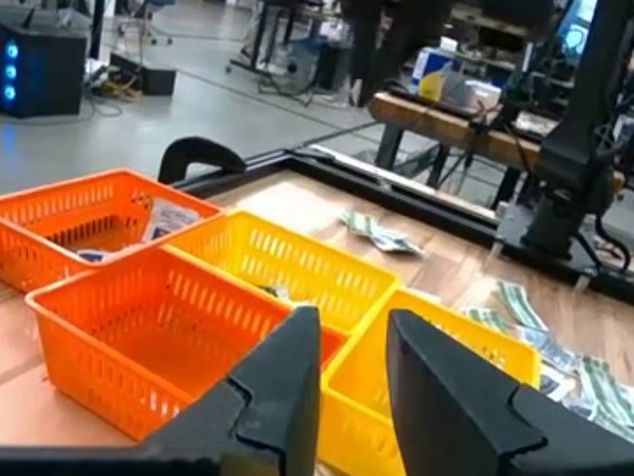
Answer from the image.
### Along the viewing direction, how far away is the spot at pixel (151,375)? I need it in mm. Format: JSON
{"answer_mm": 278}

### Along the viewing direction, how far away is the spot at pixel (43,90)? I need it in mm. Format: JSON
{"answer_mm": 2880}

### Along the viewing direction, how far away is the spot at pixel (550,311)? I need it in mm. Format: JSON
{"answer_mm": 589}

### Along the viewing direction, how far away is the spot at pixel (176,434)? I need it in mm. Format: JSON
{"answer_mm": 60}

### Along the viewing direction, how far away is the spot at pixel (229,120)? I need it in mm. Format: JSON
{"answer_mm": 3563}

